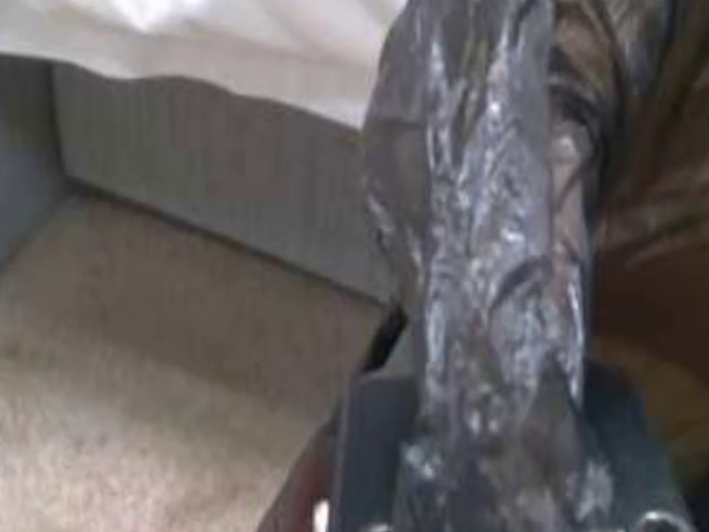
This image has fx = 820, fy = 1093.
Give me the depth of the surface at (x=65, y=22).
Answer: 0.494 meters or so.
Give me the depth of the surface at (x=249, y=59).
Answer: 0.459 meters or so.
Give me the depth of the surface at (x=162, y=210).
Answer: 0.733 meters or so.
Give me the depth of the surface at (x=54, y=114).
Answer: 0.743 meters or so.
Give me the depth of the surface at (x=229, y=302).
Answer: 0.723 meters or so.
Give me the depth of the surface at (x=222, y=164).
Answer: 0.681 meters or so.
